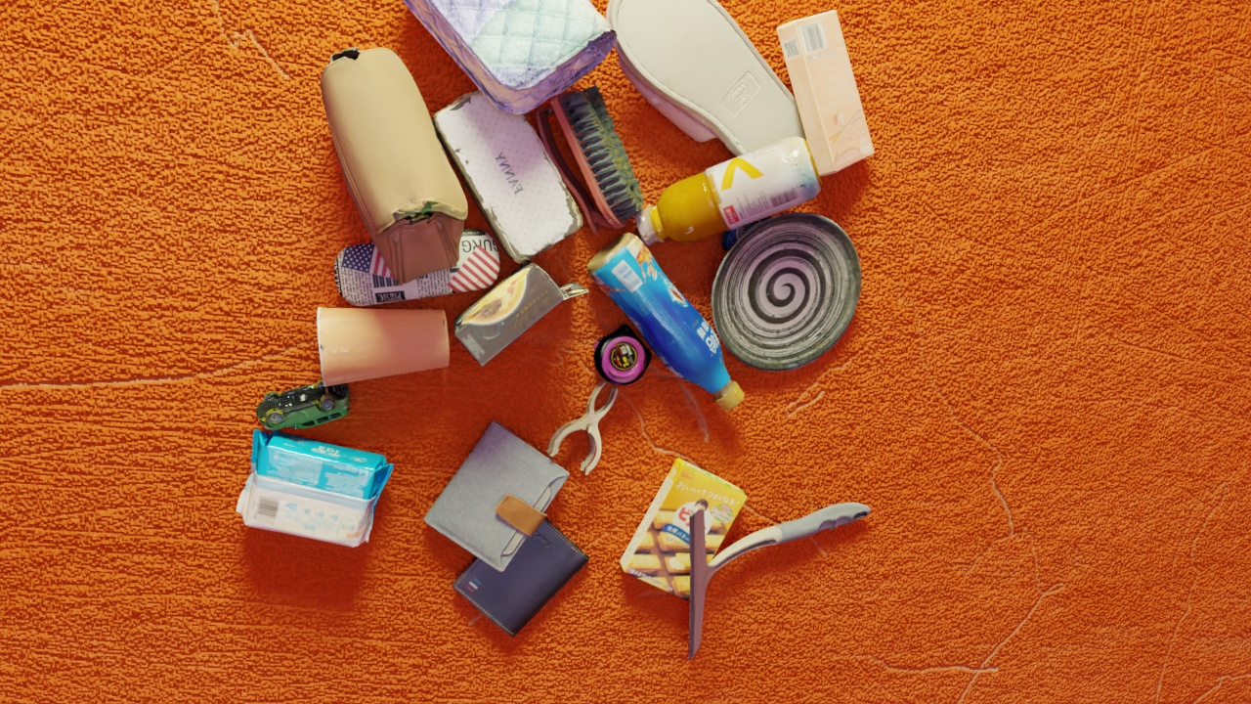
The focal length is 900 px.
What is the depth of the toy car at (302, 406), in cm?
90.0
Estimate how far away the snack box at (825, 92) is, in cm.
93.7
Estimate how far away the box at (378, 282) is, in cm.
90.4
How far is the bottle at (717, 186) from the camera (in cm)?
91.9
